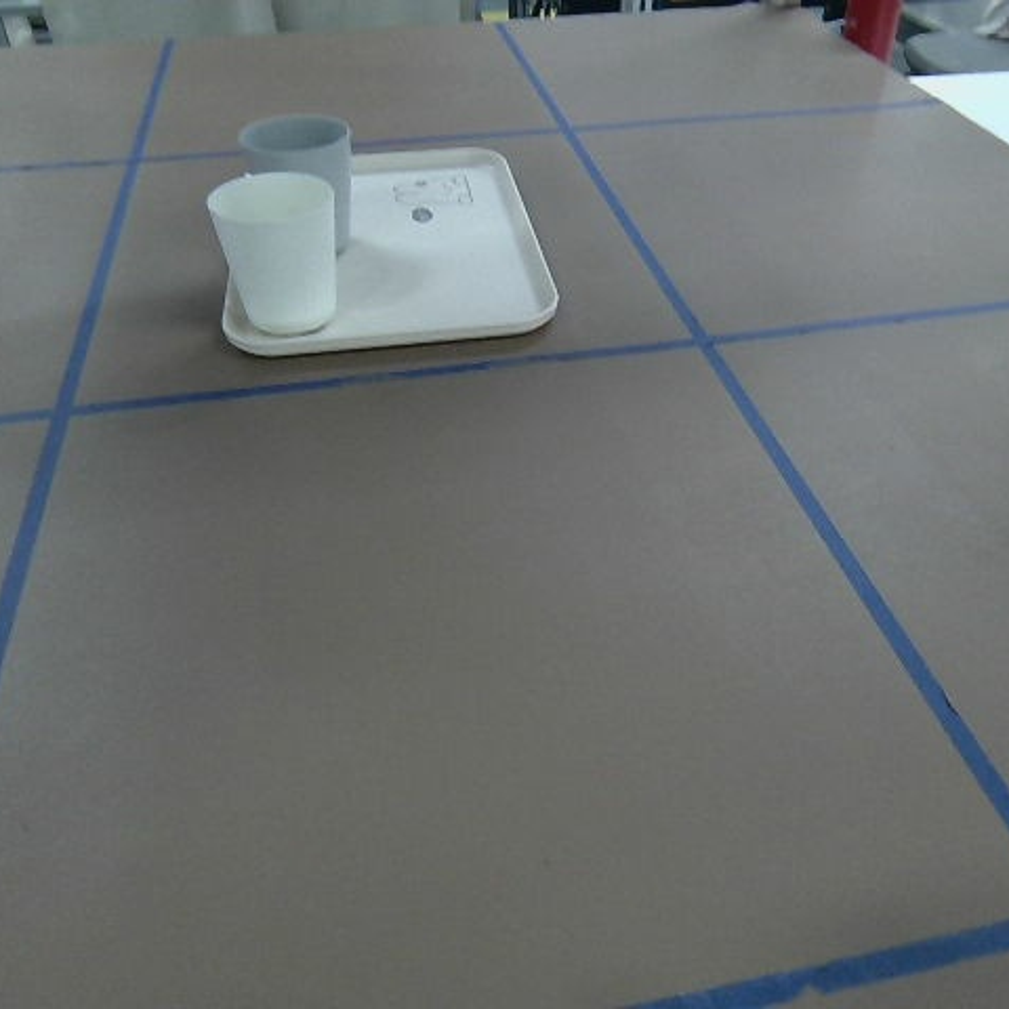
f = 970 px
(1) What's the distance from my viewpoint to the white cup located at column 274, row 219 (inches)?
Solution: about 24.7 inches
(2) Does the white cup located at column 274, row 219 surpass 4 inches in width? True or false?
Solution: false
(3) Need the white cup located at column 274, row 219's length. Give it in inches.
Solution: about 4.0 inches
